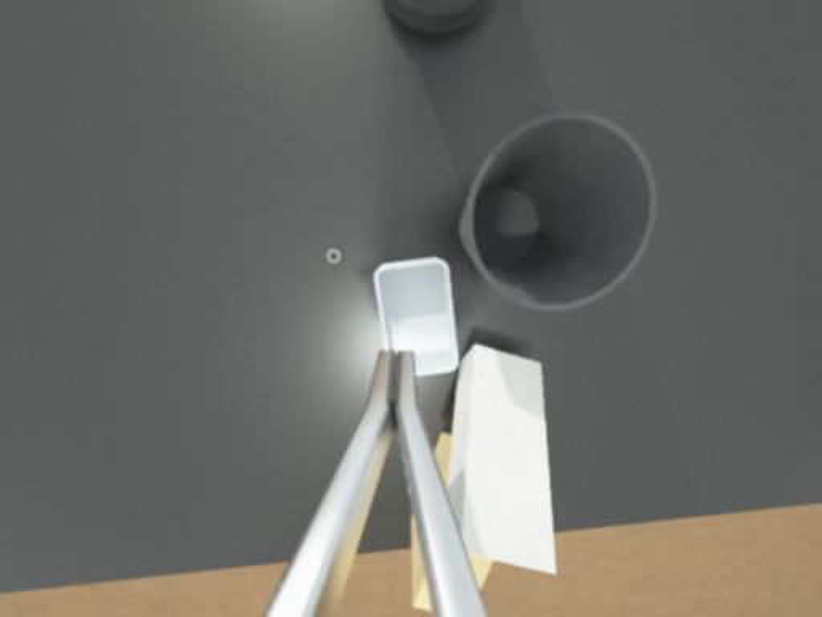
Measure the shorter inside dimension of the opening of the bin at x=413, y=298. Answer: ~2in
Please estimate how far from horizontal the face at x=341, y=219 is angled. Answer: ~0 deg
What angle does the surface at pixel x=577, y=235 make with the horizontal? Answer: ~82 deg
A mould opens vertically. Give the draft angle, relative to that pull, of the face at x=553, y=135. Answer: ~8 deg
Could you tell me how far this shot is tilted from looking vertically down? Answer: ~12 deg
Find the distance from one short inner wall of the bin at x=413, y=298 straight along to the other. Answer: ~3in
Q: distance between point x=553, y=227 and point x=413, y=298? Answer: ~5in
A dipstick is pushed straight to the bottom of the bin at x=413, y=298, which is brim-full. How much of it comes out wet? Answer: ~1in
